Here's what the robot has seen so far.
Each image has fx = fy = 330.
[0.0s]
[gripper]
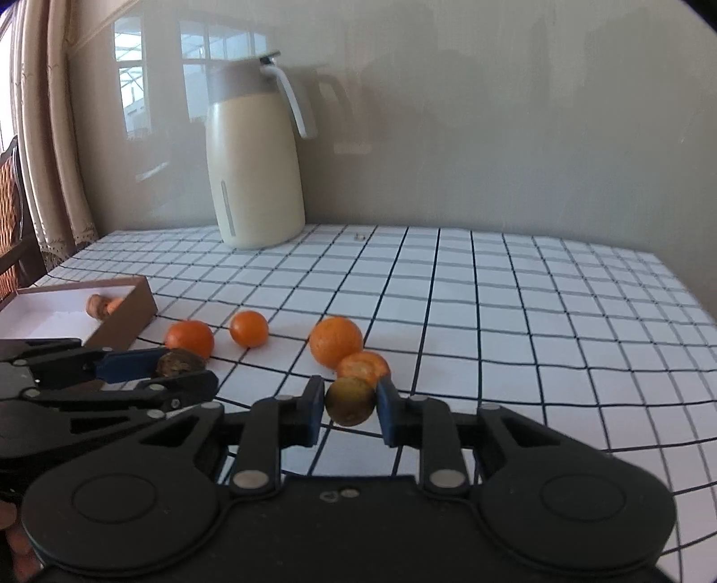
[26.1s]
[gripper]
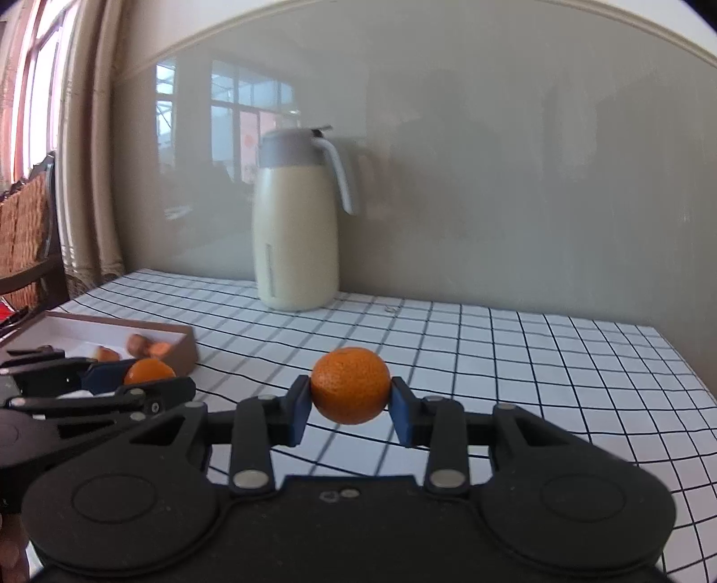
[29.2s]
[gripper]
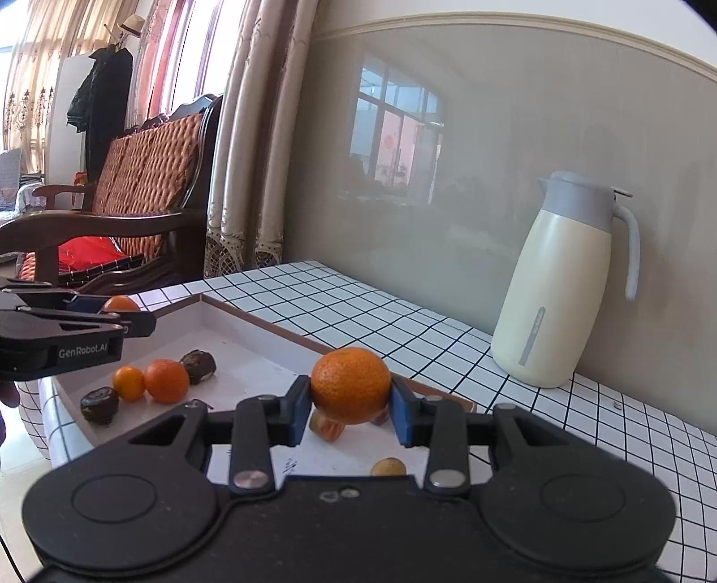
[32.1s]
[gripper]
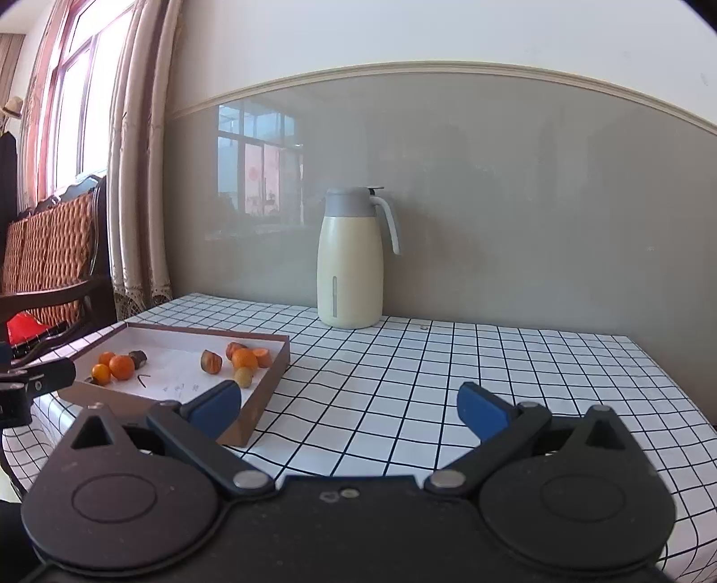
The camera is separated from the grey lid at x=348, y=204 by 0.605 m.
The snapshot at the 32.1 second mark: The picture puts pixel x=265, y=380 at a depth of 0.402 m.
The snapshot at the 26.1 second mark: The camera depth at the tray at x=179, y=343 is 0.329 m.
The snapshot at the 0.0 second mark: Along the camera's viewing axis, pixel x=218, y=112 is 0.369 m out.
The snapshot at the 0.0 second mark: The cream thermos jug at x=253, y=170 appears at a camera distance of 0.403 m.
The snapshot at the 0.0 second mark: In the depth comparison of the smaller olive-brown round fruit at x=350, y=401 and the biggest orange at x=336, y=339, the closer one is the smaller olive-brown round fruit.
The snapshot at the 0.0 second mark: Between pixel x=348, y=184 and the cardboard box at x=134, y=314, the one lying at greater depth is pixel x=348, y=184.
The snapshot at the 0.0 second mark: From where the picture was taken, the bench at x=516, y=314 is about 0.289 m away.
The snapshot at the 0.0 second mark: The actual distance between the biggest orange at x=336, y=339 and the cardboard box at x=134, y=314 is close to 0.226 m.
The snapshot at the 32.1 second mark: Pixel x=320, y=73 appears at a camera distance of 0.655 m.
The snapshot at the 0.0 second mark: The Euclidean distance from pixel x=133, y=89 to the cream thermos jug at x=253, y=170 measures 0.445 m.
